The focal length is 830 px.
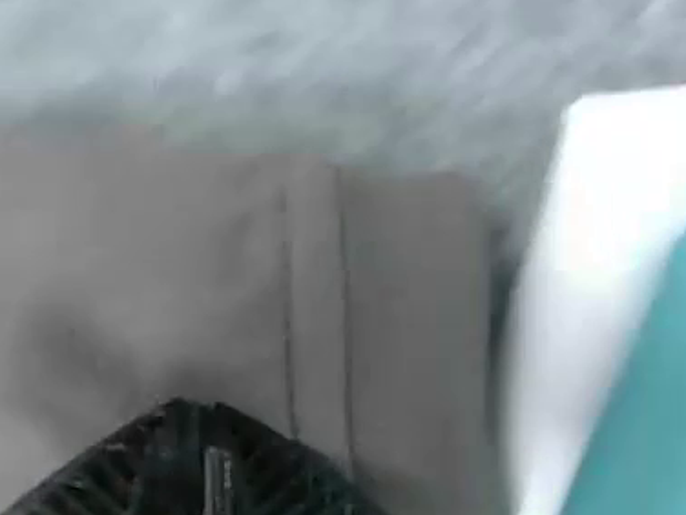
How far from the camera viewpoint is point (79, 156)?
0.132 meters

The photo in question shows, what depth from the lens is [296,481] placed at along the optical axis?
4.47 inches

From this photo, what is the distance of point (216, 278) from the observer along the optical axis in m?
0.138

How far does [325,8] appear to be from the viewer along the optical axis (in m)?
0.131

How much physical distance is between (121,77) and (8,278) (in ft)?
0.126

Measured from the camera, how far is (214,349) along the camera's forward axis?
140mm

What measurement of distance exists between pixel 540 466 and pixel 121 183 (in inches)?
3.29

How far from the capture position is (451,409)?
0.466ft

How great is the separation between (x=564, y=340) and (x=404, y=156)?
0.039 meters

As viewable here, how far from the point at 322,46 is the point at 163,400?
65mm

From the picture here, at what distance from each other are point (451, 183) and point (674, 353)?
0.043 metres

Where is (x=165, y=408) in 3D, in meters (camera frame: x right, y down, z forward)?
(-0.029, 0.024, 0.131)

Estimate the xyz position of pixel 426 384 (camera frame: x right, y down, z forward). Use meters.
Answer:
(0.014, 0.022, 0.142)

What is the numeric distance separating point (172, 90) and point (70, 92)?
1.6cm

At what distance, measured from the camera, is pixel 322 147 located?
13.6 cm

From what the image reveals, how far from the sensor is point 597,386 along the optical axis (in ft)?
0.441

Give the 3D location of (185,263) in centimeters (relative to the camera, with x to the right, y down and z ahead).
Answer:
(-2.6, 0.1, 13.7)

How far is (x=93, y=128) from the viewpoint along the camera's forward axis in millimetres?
132
